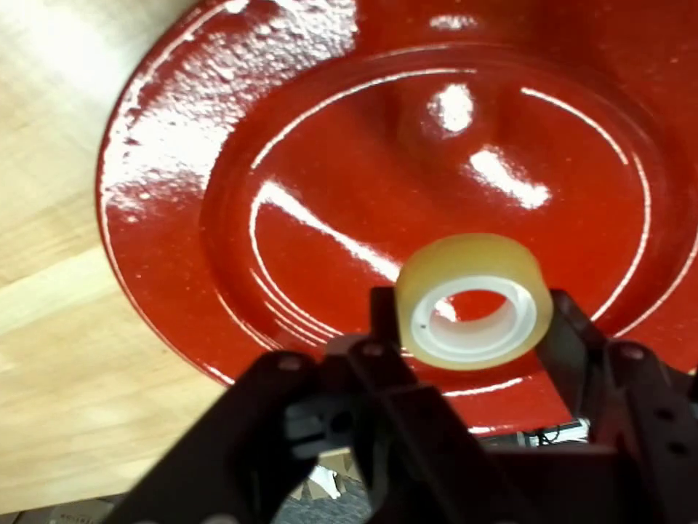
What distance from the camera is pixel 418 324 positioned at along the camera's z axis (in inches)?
6.08

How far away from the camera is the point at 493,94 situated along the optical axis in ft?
0.565

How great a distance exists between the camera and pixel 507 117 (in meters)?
0.179

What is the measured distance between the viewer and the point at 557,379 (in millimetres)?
149

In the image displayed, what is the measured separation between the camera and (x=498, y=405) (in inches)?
10.78

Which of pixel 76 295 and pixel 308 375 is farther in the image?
pixel 76 295

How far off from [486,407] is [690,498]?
0.694 ft

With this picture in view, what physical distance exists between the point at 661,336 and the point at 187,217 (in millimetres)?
205

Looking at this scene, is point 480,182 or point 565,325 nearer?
point 565,325

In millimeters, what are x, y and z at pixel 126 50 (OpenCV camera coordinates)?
(-73, -70, 180)

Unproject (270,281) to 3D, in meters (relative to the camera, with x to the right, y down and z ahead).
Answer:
(-0.037, 0.009, 0.251)

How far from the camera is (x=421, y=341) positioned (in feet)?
0.520

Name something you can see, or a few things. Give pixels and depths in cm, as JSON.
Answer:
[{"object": "tape roll", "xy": [467, 257], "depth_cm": 14.8}]

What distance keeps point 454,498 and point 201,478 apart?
4.0cm

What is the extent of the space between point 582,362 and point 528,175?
0.089m

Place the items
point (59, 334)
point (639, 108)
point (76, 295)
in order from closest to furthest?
point (639, 108)
point (76, 295)
point (59, 334)

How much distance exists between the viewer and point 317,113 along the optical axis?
18.4cm

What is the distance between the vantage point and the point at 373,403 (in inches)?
4.02
